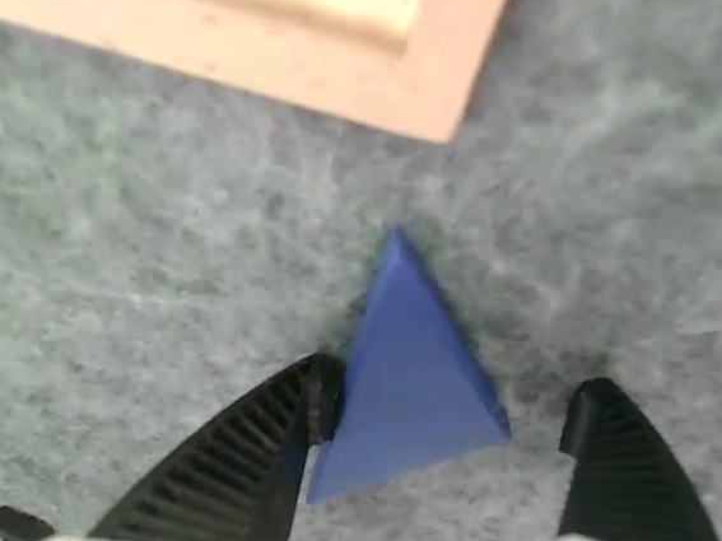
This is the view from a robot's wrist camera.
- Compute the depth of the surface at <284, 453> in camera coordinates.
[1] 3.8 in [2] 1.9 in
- 1
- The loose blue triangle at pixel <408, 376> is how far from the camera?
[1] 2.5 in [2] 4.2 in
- 2
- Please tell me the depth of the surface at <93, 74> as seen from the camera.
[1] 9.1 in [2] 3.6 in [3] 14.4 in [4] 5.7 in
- 2
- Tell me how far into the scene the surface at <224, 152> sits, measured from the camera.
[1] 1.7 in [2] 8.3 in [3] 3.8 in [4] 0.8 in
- 3
